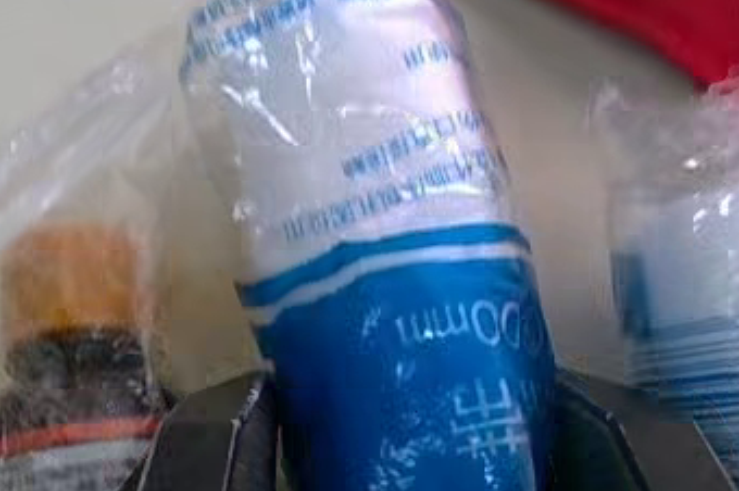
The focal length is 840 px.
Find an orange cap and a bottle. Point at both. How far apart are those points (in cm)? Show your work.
Orange cap: at (66, 272), depth ≈ 10.8 cm
Bottle: at (66, 431), depth ≈ 9.7 cm
Offset in the image plane ≈ 2.0 cm
Depth offset = 10.8 − 9.7 = 1.1 cm
Distance = √(offset in the image plane² + depth offset²) = √(2.0² + 1.1²) = 2.3 cm
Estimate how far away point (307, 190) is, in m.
0.09
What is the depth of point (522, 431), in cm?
8.2
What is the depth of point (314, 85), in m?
0.09
